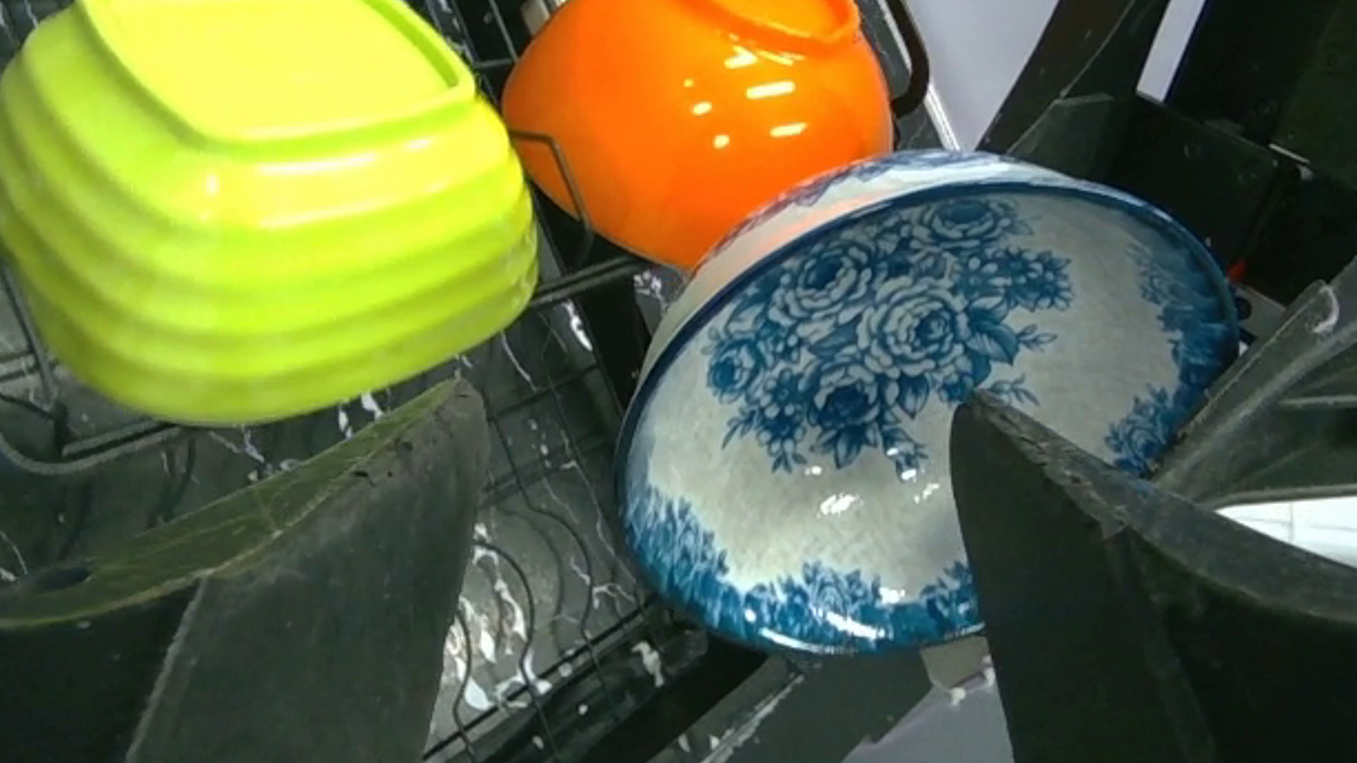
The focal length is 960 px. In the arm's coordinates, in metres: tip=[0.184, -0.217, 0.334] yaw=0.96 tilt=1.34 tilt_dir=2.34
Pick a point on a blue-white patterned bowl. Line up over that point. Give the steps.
Blue-white patterned bowl: at (945, 276)
Going straight down, the gripper lands at: (213, 572)
Offset right in the picture ~ 0.052 m
Offset up in the picture ~ 0.034 m
Picture right, in the arm's axes = (cos(yaw), sin(yaw)) = (cos(0.96), sin(0.96)) = (0.574, 0.819)
Picture up, in the arm's axes = (-sin(yaw), cos(yaw)) = (-0.819, 0.574)
Move = offset right * picture right + offset up * picture up = 0.052 * (0.574, 0.819) + 0.034 * (-0.819, 0.574) = (0.002, 0.062) m
New position = tip + move = (0.184, -0.217) + (0.002, 0.062) = (0.186, -0.155) m
Length of the move = sqrt(0.002**2 + 0.062**2) = 0.062 m
Lined up already (within 0.02 m)? 0.062 >= 0.02, so no
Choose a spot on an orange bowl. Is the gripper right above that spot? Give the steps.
Orange bowl: at (697, 92)
Going straight down, the gripper lands at: (213, 572)
Offset right in the picture ~ 0.029 m
Offset up in the picture ~ 0.094 m
Picture right, in the arm's axes = (cos(yaw), sin(yaw)) = (cos(0.96), sin(0.96)) = (0.574, 0.819)
Picture up, in the arm's axes = (-sin(yaw), cos(yaw)) = (-0.819, 0.574)
Move = offset right * picture right + offset up * picture up = 0.029 * (0.574, 0.819) + 0.094 * (-0.819, 0.574) = (-0.060, 0.078) m
New position = tip + move = (0.184, -0.217) + (-0.060, 0.078) = (0.124, -0.139) m
Length of the move = sqrt((-0.060)**2 + 0.078**2) = 0.098 m
Lined up (within 0.02 m)? 0.098 >= 0.02, so no
